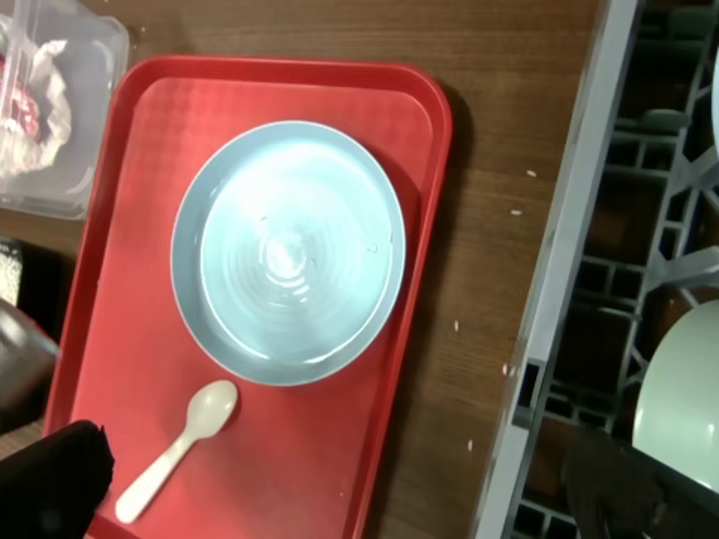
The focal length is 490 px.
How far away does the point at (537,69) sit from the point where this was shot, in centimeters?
30.6
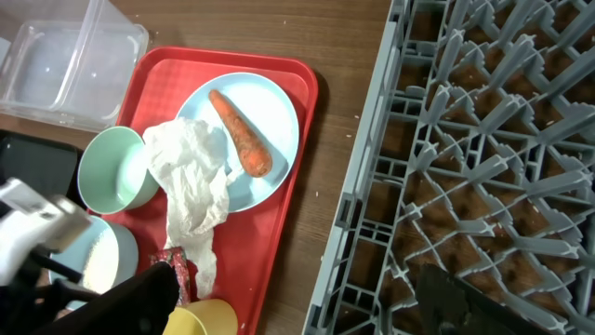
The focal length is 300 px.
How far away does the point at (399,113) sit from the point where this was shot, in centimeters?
33.3
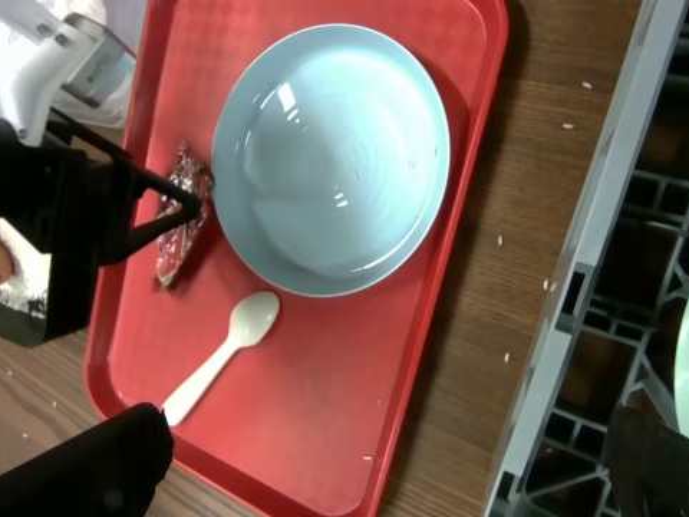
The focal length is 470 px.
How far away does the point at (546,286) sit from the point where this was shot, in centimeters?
27.5
